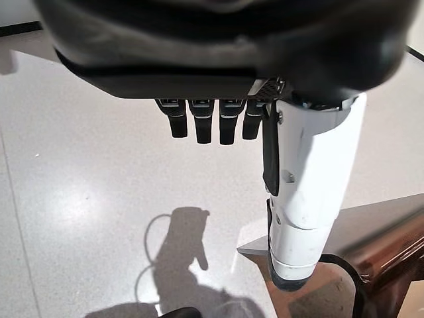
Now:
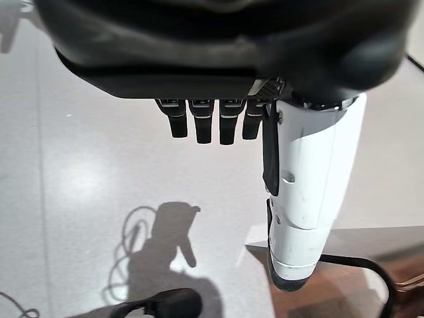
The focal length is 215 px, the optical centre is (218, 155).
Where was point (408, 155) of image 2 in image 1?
[381, 125]
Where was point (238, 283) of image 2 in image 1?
[235, 288]
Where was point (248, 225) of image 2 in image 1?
[237, 227]
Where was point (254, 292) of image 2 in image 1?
[252, 293]
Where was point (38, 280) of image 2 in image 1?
out of view
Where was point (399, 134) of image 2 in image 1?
[370, 106]
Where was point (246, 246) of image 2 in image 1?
[238, 249]
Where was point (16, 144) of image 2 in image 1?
out of view
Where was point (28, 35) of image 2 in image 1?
out of view
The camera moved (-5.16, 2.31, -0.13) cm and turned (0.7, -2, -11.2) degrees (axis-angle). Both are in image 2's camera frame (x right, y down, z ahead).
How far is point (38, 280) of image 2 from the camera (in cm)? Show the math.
Match in image 1: out of view, so can't triangulate
Depth by eye ≈ 45.6 cm
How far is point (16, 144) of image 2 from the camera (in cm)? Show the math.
Match in image 1: out of view, so can't triangulate
Depth by eye ≈ 58.7 cm
